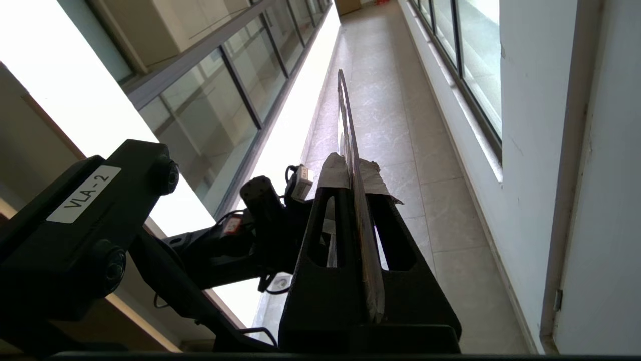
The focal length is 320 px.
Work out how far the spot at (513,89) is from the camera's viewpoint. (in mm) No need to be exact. 828
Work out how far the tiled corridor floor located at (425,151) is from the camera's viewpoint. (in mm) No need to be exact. 2512
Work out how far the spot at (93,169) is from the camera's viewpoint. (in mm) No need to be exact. 156
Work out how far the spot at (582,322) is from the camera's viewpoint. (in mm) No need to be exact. 789
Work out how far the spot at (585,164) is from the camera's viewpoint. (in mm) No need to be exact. 627
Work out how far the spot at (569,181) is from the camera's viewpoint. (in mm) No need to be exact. 681
